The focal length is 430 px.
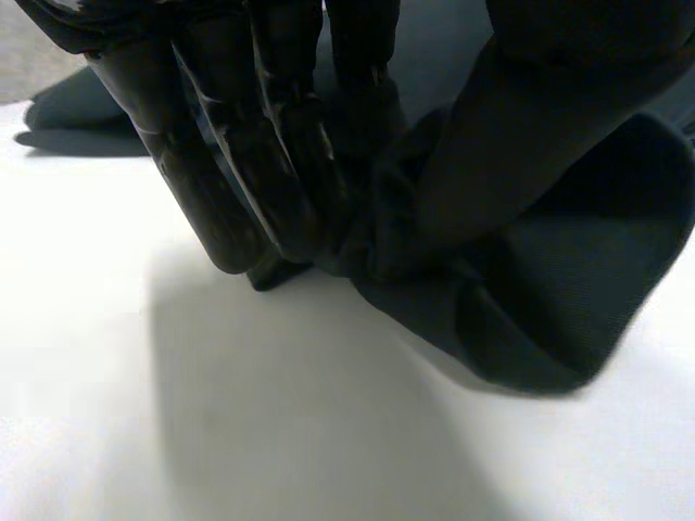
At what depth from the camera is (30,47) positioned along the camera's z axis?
51.2 centimetres
